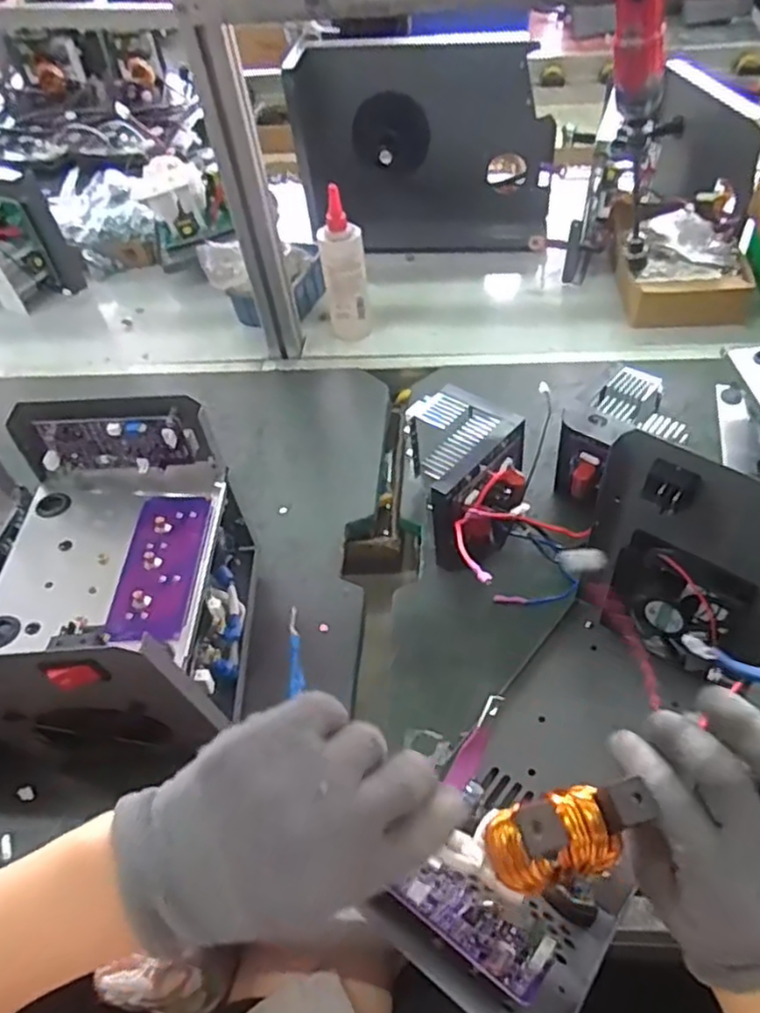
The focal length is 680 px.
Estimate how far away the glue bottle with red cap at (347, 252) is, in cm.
83.8
